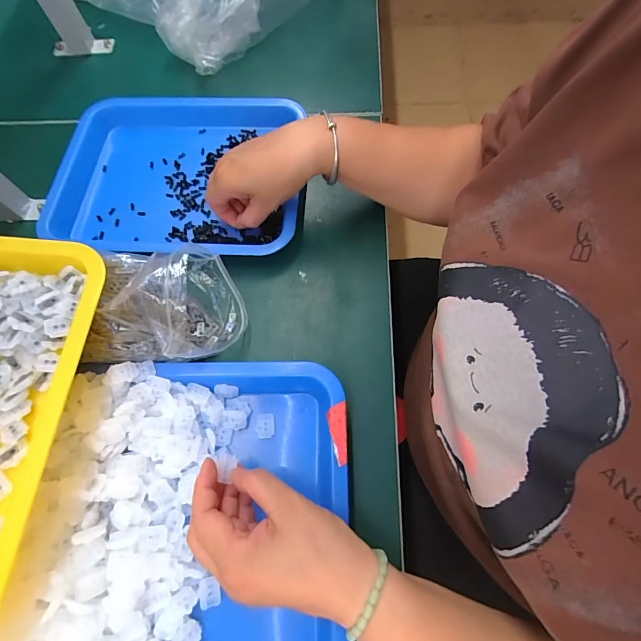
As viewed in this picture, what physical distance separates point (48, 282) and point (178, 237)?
0.484 feet

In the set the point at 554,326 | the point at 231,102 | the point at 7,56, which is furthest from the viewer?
the point at 7,56

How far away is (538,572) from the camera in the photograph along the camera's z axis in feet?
0.69

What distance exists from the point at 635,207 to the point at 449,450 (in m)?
0.21

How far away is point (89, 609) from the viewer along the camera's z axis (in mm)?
267

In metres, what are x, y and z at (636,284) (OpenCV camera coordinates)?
(0.177, -0.021, 0.210)

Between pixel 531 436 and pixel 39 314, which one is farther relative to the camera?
pixel 39 314

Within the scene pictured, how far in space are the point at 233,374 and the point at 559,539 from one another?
10.20 inches

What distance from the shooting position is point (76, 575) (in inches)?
10.74

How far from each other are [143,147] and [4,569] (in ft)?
1.50

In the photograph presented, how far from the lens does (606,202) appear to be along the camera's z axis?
220 millimetres

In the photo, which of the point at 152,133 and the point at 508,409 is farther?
the point at 152,133

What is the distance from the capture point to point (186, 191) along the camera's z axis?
45.2 cm

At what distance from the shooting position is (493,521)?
0.789 feet

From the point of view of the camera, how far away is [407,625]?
230 millimetres

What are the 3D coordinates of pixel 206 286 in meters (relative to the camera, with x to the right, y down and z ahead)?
(-0.118, -0.035, 0.388)

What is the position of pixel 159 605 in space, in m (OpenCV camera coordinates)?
(-0.121, 0.213, 0.282)

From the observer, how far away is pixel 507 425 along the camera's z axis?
22.6cm

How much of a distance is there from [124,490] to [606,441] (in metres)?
0.33

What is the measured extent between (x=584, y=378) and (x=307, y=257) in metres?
0.29

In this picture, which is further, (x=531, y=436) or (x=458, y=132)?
(x=458, y=132)

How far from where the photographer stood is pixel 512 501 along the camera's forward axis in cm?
22.7

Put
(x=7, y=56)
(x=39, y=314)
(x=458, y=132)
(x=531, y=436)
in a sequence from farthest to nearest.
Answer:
(x=7, y=56) > (x=458, y=132) > (x=39, y=314) > (x=531, y=436)
